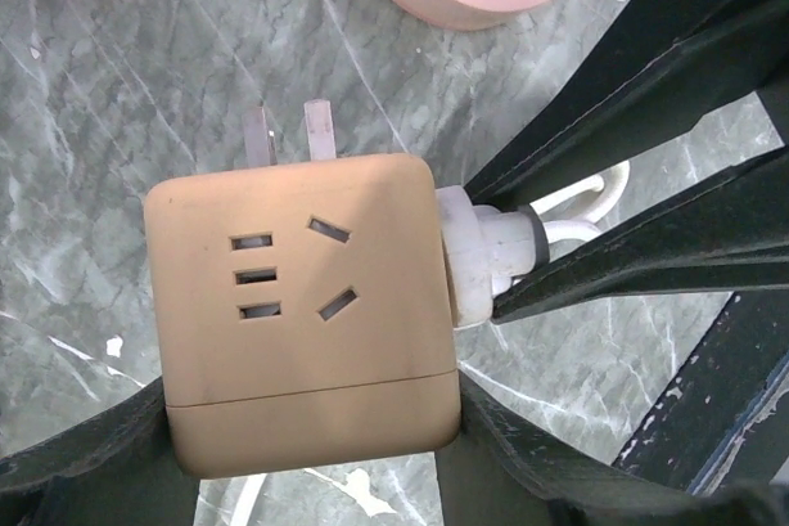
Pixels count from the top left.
**Is the tan cube socket small enough across to fit a 0.03 metres opening?**
No.

**please estimate depth for the tan cube socket
Reply in plain English.**
Looks like 0.102 metres.

